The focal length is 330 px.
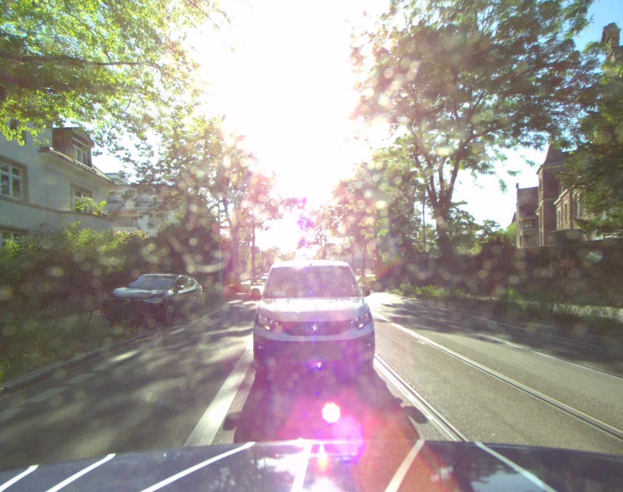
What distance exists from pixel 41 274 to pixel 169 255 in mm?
15847

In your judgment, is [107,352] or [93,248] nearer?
[107,352]

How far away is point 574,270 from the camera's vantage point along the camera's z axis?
40.1ft

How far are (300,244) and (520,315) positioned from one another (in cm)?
6314

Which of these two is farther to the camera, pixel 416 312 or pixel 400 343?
pixel 416 312

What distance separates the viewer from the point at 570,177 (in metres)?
15.9

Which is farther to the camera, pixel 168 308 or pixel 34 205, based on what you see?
pixel 34 205

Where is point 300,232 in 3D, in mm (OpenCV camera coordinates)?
(-2616, -2642, 73592)

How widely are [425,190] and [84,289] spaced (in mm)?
15236

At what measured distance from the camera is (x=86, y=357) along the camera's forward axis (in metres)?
6.39

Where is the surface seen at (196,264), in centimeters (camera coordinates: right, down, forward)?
(-956, 162, 2728)

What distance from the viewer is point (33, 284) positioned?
10259 mm

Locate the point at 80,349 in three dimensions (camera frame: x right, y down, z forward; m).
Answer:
(-5.00, 2.25, 6.94)

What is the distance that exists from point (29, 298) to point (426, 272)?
2341 centimetres

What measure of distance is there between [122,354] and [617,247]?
578 inches

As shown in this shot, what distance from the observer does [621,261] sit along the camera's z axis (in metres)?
10.5

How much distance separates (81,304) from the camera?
12.4 m

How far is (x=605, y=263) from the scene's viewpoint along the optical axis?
11088mm

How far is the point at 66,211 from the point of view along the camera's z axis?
1929 centimetres

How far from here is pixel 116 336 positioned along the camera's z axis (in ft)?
24.5

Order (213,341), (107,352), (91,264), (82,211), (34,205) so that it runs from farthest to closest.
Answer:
(82,211) → (34,205) → (91,264) → (213,341) → (107,352)

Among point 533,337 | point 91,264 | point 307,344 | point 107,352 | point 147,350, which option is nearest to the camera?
point 307,344

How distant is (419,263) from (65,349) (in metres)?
25.2
